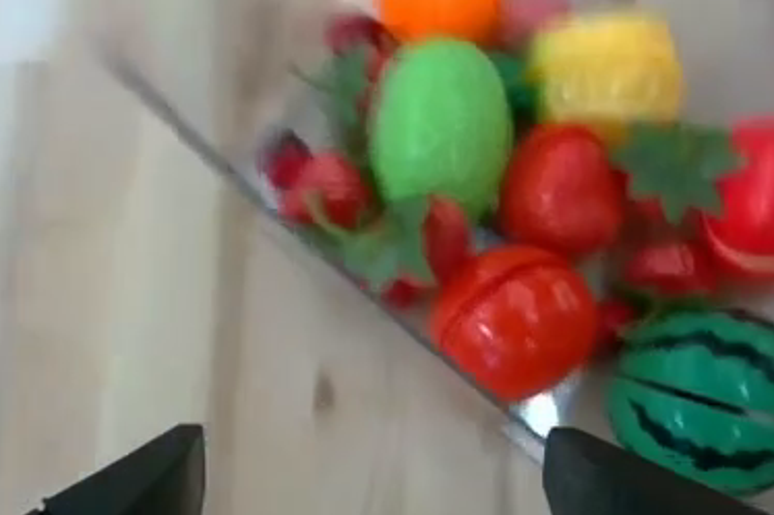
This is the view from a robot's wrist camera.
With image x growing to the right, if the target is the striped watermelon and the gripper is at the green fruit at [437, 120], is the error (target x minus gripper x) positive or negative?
Positive.
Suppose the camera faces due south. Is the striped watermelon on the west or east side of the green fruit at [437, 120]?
West.
